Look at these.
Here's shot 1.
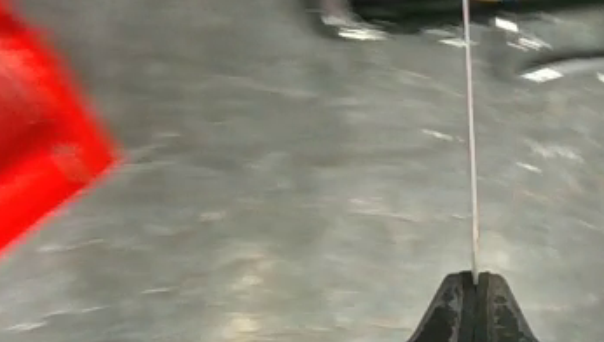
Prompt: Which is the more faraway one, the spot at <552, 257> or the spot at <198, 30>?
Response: the spot at <552, 257>

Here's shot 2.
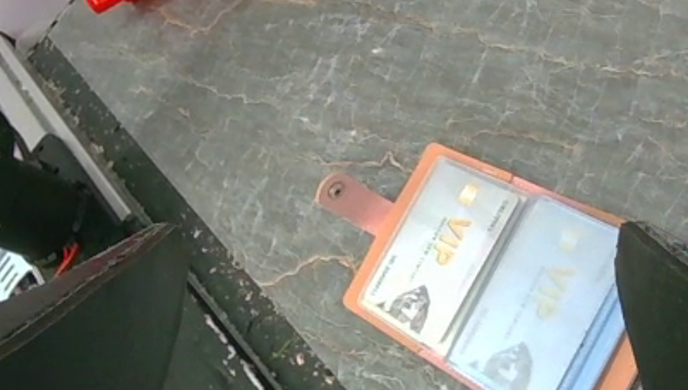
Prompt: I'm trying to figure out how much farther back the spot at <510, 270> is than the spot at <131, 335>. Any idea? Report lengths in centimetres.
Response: 23.4 centimeters

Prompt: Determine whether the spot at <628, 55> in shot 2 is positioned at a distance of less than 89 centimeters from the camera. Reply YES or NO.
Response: YES

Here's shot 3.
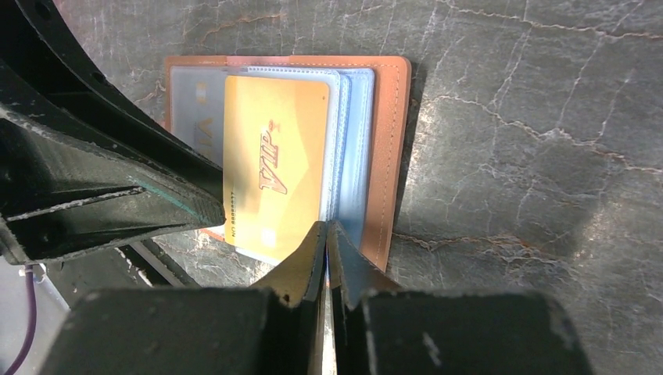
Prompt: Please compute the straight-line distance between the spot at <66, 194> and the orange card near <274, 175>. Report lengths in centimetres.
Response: 8.6 centimeters

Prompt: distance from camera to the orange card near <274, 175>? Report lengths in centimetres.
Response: 15.7 centimeters

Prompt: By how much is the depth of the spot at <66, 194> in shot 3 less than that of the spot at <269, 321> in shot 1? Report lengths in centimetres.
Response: 21.7 centimeters

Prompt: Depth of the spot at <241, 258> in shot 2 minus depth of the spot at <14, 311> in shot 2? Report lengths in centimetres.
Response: 37.5 centimeters

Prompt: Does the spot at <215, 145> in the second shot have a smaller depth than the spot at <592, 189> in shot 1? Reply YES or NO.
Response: NO

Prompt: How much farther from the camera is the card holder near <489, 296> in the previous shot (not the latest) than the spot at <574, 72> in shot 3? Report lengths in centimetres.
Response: 25.5 centimeters

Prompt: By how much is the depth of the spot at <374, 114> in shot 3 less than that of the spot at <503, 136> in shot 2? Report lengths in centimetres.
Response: 26.5 centimeters

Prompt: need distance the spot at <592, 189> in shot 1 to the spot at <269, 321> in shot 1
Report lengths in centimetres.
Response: 20.1 centimeters

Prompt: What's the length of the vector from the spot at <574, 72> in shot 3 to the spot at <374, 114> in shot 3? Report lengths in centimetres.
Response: 6.6 centimeters

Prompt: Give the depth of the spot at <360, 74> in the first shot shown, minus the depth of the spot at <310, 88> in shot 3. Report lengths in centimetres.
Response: 22.4 centimeters

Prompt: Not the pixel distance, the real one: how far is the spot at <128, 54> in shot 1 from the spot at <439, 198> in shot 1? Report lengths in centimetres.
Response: 15.8 centimeters

